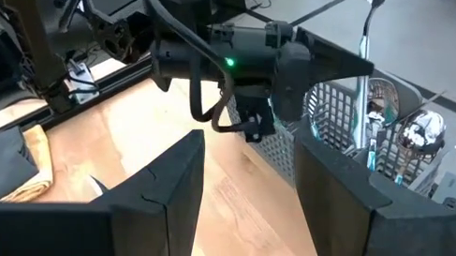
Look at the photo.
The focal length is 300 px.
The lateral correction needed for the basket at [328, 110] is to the right.
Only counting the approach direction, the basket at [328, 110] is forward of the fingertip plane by 293 millimeters.
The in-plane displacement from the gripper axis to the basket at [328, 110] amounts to 140 millimeters to the right and 122 millimeters down.
